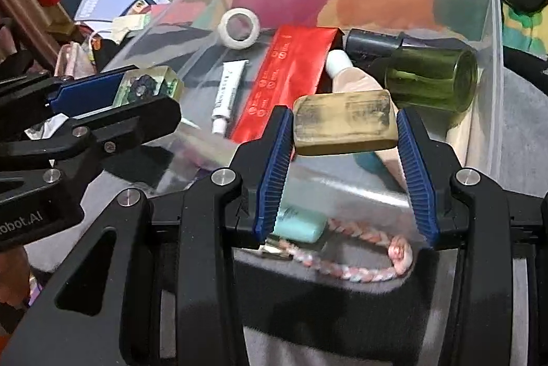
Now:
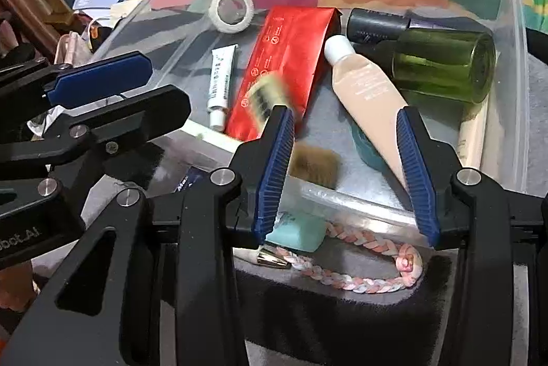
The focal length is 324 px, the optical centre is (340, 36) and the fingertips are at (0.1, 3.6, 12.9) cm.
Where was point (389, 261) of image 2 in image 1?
[382, 252]
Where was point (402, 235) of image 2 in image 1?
[395, 227]
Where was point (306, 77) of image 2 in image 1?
[310, 88]
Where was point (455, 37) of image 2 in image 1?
[441, 55]
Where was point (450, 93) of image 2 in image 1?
[437, 104]
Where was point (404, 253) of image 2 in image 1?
[395, 243]
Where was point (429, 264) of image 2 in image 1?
[419, 254]
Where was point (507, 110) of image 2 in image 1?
[487, 119]
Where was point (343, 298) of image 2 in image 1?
[340, 287]
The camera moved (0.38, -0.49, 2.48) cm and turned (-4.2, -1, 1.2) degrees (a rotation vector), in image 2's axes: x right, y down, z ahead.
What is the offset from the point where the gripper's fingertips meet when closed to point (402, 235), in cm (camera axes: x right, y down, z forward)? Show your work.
Match in image 1: (395, 227)
Lens distortion: too large to triangulate
Depth by eye ≈ 12.2 cm
Right of the camera ≈ 2.7 cm
Down from the camera ≈ 8.8 cm
From the fingertips = (right, down, depth) - fingertips = (2.7, 8.8, 12.2) - (0.1, 3.6, 12.9) = (2.6, 5.2, -0.7) cm
Between the fingers? no
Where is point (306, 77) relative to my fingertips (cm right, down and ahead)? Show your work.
Match in image 1: (310, 88)
Lens distortion: too large to triangulate
Depth by eye ≈ 21.2 cm
Right of the camera = (x - centre x) * depth / focal length = (306 - 340) * 21.2 / 324 = -2.2 cm
Down from the camera = (y - centre y) * depth / focal length = (77 - 36) * 21.2 / 324 = 2.7 cm
From the fingertips = (right, down, depth) - fingertips = (-2.2, 2.7, 21.2) - (0.1, 3.6, 12.9) = (-2.3, -0.9, 8.3) cm
Between the fingers? no
